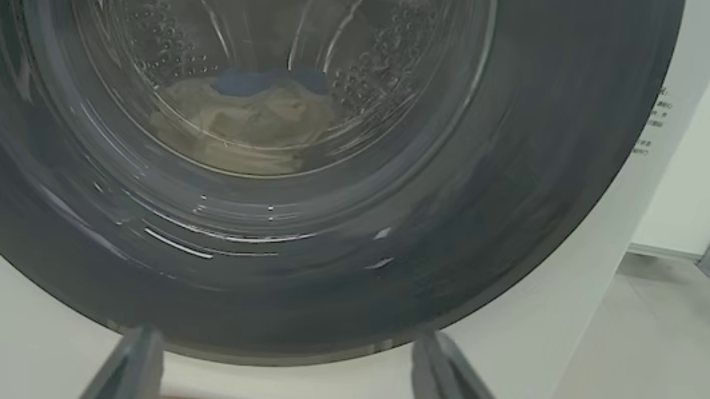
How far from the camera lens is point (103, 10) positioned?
1.442ft

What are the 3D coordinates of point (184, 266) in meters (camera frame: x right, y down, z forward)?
(-0.127, 0.051, 0.470)

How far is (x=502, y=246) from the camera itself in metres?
0.446

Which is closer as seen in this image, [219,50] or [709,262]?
[219,50]

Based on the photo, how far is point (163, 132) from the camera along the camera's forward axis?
18.90 inches

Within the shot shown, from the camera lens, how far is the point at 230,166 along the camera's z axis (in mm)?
494

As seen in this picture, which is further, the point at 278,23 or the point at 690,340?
the point at 690,340

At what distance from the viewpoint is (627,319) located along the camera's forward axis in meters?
1.168

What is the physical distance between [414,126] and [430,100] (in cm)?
2.1

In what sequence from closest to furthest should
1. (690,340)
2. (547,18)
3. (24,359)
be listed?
(547,18)
(24,359)
(690,340)

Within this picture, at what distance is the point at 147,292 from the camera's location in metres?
0.467

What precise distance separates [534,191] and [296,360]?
8.31 inches

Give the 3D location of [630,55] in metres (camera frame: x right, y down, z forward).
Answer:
(0.154, -0.080, 0.391)

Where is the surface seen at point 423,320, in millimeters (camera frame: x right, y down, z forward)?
(49, 89, 465)

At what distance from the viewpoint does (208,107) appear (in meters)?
0.478

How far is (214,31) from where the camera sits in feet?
1.494

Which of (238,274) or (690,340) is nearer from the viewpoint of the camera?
(238,274)

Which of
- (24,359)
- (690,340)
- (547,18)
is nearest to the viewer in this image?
(547,18)

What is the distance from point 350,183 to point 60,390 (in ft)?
1.068

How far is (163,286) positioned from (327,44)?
0.211 meters

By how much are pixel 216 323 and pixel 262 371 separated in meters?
0.091

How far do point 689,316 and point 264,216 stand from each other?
1019 mm

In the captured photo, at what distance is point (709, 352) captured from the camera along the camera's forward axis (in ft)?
3.689
